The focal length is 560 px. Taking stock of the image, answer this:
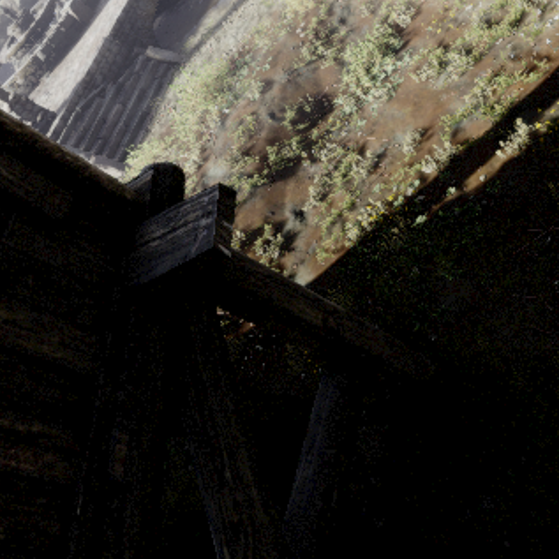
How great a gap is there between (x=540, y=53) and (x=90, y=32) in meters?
13.9

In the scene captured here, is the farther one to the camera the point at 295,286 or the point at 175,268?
the point at 295,286

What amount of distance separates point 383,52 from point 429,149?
3.09m

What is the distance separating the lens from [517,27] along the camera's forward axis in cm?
773

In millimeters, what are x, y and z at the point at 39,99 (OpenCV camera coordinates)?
(-7490, -5667, 16449)

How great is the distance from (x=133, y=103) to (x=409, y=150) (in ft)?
28.5

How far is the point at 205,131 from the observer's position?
11829mm

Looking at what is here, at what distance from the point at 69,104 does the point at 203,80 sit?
12.2ft

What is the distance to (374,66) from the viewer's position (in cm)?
1013

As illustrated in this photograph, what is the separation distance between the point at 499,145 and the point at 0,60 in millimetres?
18065

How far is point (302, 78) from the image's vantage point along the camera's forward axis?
11.0 metres

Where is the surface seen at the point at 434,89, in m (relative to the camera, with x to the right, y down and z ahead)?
(2.41, -3.03, 8.61)

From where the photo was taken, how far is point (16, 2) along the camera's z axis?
104 ft

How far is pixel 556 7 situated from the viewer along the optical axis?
293 inches

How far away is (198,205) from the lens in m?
3.02

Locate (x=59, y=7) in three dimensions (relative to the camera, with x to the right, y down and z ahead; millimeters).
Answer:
(-8270, -10229, 19296)

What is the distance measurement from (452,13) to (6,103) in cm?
1080

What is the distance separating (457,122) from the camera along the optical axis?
7884mm

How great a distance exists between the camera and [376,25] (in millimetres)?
10455
